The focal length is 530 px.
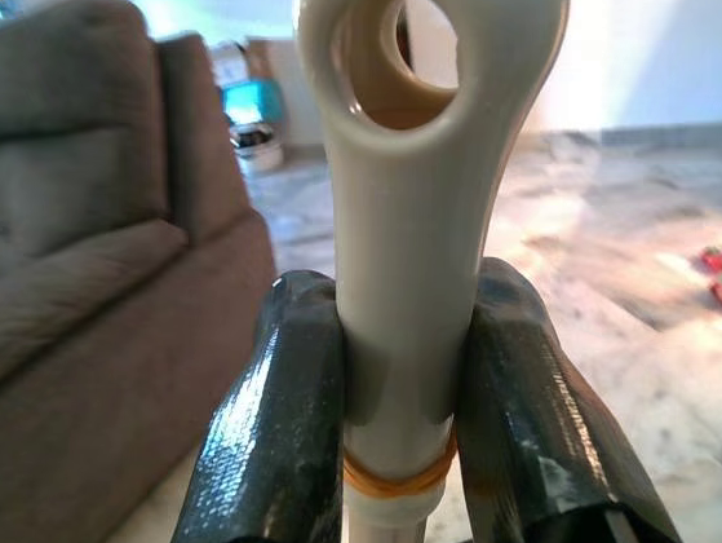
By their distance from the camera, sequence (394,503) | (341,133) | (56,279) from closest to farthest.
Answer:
(341,133)
(394,503)
(56,279)

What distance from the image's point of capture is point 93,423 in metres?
0.857

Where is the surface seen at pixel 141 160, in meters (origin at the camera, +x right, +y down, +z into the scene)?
(-0.385, -0.194, 0.921)

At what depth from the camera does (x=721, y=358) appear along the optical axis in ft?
3.808

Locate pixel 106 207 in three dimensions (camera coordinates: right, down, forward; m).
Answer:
(-0.446, -0.112, 0.920)

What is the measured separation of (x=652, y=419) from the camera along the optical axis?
1.045 meters

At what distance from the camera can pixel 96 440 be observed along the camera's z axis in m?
0.862

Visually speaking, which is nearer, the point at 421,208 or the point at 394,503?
the point at 421,208

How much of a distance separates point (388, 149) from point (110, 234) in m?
0.962

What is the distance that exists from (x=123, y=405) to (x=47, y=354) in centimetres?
15.1

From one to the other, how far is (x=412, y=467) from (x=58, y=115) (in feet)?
3.322

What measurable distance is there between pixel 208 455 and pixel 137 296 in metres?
0.914

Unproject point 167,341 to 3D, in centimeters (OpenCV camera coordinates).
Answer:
(-34.8, 12.7, 94.8)

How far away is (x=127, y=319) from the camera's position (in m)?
0.883

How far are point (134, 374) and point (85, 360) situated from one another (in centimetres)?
8.8

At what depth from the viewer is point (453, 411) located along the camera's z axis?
8.9 cm

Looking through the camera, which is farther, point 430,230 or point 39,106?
point 39,106

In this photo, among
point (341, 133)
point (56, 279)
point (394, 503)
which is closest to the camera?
point (341, 133)

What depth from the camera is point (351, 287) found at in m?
0.074

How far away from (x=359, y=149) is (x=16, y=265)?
119.1 cm

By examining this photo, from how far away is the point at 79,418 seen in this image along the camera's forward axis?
0.840 m

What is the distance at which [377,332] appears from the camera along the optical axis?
75 millimetres

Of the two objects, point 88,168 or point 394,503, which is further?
point 88,168
